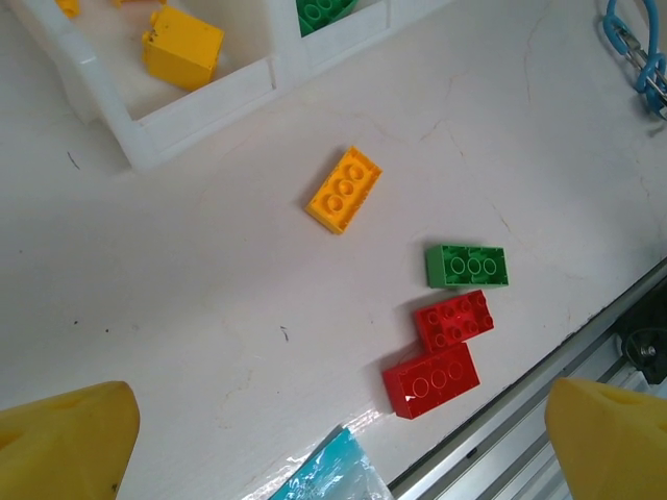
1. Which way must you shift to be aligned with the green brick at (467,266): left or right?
right
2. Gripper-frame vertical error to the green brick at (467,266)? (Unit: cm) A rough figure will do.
down: 8 centimetres
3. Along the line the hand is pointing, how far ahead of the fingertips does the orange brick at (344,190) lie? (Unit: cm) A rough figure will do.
around 22 centimetres
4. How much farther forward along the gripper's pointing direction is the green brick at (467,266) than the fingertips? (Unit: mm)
around 209 millimetres
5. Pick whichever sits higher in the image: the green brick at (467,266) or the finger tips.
the green brick at (467,266)
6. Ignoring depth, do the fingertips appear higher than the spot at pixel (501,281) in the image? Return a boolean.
false
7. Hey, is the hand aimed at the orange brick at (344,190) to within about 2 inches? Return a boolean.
true
